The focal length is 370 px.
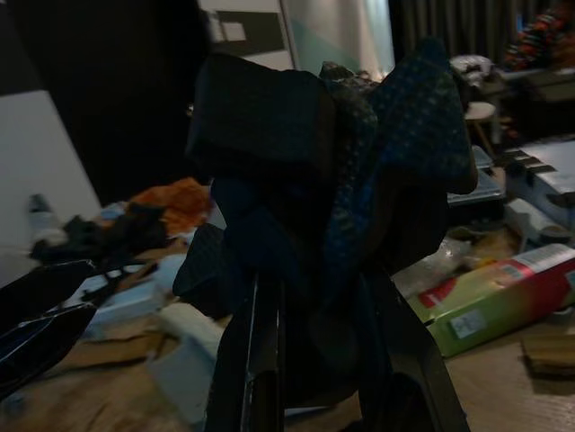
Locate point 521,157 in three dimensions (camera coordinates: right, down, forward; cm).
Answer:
(28.3, -6.6, 43.8)

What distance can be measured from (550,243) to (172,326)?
37.1 cm

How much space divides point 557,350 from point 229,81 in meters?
0.273

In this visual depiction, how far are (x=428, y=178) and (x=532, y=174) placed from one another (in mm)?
395

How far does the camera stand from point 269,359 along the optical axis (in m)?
0.066

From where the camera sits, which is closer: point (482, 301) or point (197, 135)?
point (197, 135)

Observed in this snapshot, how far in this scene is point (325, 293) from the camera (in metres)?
0.085

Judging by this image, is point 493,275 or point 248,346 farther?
point 493,275

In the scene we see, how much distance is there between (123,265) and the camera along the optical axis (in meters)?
0.523

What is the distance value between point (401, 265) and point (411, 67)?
51 millimetres

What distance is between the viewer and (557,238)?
13.18 inches

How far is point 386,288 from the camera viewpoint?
0.080 meters

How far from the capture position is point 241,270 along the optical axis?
94 millimetres

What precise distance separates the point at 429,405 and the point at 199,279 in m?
0.081

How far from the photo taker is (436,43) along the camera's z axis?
8.4cm

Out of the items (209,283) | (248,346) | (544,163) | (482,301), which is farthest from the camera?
(544,163)

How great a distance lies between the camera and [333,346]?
3.33 inches

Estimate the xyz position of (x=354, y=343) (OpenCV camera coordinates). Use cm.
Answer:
(1.6, 3.1, 8.6)

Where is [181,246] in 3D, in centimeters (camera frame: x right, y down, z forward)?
(-17.1, 5.5, 57.5)

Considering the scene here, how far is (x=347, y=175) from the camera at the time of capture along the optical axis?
83 millimetres

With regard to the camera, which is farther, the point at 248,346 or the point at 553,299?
the point at 553,299

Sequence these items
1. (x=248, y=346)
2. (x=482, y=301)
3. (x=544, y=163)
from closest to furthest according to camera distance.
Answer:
(x=248, y=346), (x=482, y=301), (x=544, y=163)

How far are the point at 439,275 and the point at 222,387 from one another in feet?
0.909
